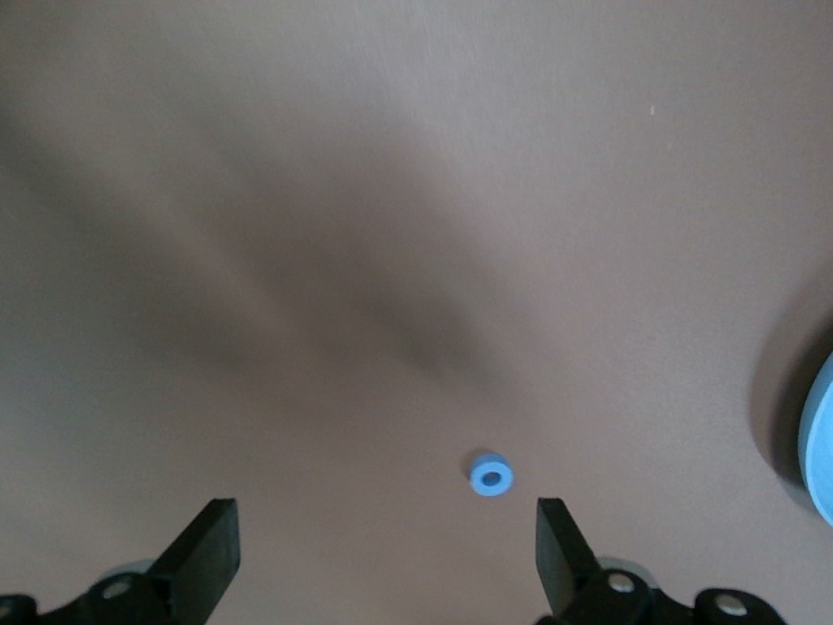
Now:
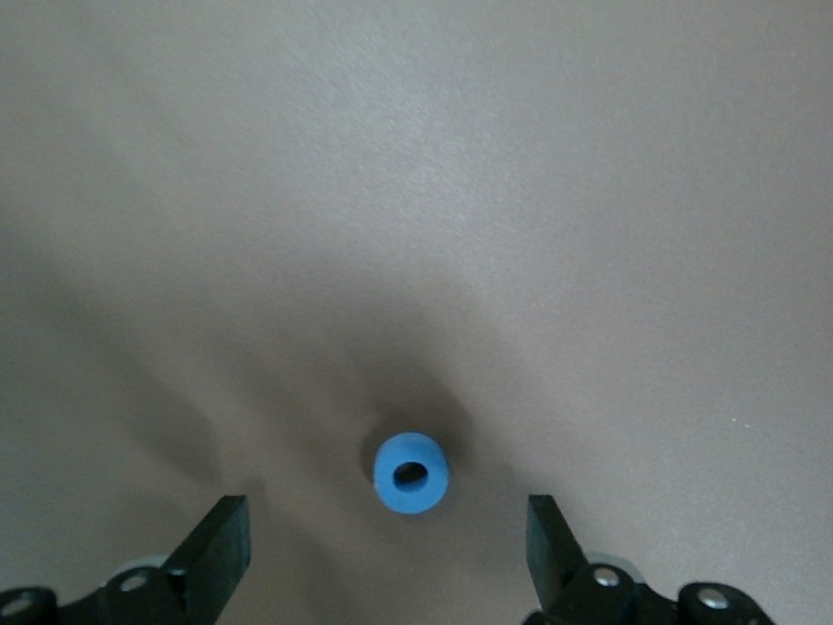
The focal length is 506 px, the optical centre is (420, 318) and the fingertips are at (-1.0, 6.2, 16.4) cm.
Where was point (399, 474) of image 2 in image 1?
[485, 478]
